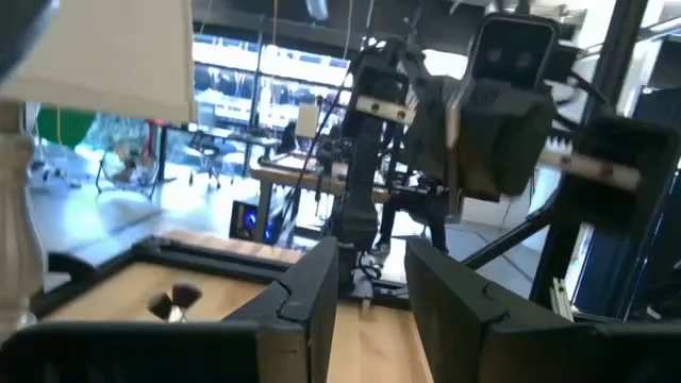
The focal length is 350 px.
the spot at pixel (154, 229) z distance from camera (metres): 2.93
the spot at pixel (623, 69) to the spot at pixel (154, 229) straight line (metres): 3.19
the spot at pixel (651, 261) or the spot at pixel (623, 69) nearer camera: spot at pixel (623, 69)
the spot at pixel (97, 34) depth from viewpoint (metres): 0.21
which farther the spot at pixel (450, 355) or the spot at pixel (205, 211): spot at pixel (205, 211)
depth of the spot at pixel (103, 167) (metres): 3.83
